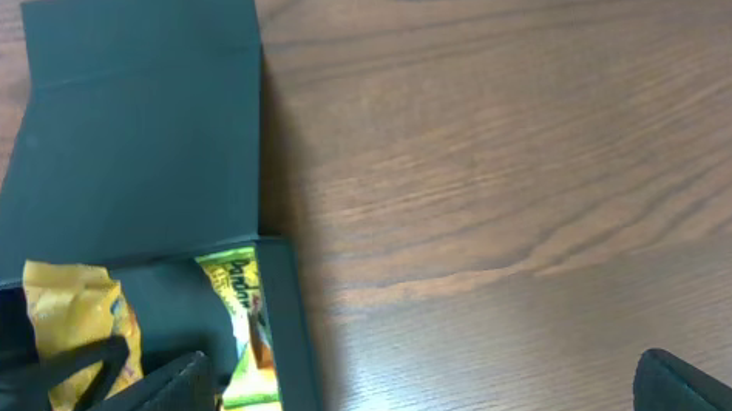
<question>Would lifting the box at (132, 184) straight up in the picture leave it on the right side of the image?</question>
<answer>No.</answer>
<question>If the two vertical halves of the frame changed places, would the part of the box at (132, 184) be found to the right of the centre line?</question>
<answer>Yes.</answer>
